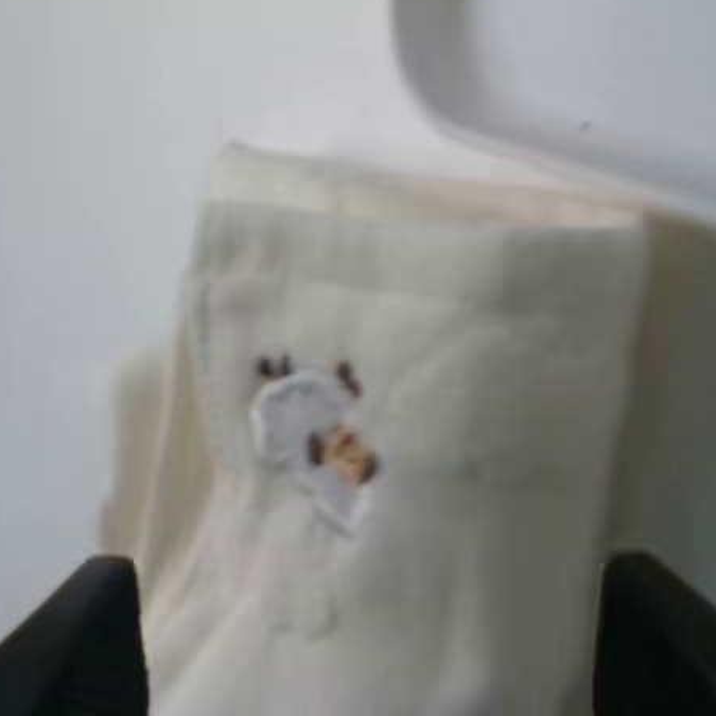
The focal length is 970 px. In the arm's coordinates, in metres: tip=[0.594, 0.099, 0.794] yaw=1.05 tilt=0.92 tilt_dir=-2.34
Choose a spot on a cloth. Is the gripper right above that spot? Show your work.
Cloth: pixel (476, 303)
Going straight down, the gripper lands at: (668, 467)
Offset right in the picture ≈ -0.019 m
Offset up in the picture ≈ 0.028 m
Picture right, in the arm's axes = (cos(yaw), sin(yaw)) = (cos(1.05), sin(1.05)) = (0.498, 0.867)
Picture up, in the arm's axes = (-sin(yaw), cos(yaw)) = (-0.867, 0.498)
Move = offset right × picture right + offset up × picture up = -0.019 × (0.498, 0.867) + 0.028 × (-0.867, 0.498) = (-0.034, -0.003) m
New position = tip + move = (0.594, 0.099) + (-0.034, -0.003) = (0.560, 0.096) m
Length of the move = √((-0.034)² + (-0.003)²) = 0.034 m
Lined up (within 0.02 m)? 0.034 ≥ 0.02, so no
